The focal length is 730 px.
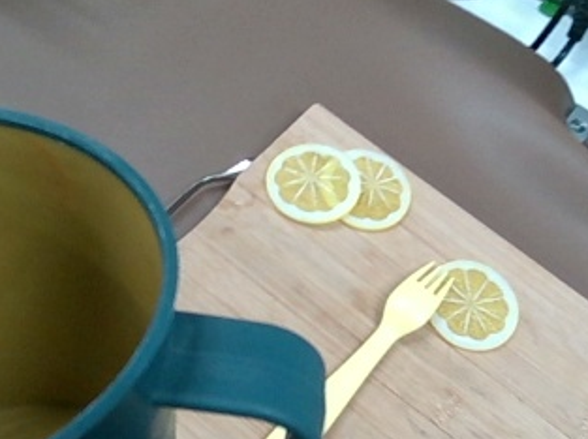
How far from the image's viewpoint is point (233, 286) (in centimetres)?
42.4

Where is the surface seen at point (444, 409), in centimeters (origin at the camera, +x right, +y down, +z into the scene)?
(8.5, 10.7, 39.9)

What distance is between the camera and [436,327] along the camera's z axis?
42.0 cm

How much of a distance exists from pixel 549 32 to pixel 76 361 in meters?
0.525

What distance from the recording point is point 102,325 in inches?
6.10

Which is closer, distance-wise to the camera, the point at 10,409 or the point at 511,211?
the point at 10,409

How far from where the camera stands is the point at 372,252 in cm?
44.5

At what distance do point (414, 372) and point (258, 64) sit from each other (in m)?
0.250

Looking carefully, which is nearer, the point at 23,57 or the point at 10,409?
the point at 10,409

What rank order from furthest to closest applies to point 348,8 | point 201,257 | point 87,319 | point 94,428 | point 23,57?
point 348,8 > point 23,57 > point 201,257 > point 87,319 > point 94,428

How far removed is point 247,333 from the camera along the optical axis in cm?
12.0

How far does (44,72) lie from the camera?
1.666 feet

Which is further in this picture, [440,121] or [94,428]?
[440,121]

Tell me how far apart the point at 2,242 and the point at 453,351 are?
31.9cm

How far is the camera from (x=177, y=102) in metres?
0.507

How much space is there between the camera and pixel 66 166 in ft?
0.426

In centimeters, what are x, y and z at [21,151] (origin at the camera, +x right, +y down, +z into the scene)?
(-4.7, -1.2, 13.1)

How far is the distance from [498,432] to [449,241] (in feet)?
0.401

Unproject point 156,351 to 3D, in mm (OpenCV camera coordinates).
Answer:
(-19, 19, 104)

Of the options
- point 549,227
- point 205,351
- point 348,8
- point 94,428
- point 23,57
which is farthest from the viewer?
point 348,8

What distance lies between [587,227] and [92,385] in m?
0.394

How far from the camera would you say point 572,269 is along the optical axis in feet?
1.508

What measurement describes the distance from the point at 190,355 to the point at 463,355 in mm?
329
